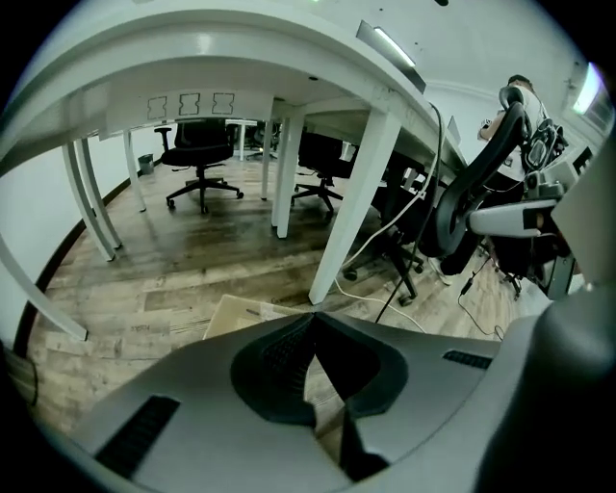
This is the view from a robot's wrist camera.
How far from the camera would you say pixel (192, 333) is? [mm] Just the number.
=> 398
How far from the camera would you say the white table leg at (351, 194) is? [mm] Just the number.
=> 330
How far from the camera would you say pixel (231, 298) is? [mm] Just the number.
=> 413
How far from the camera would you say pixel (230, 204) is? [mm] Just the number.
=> 1111
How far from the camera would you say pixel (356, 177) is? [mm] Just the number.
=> 305
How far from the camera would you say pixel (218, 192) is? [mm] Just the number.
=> 1245
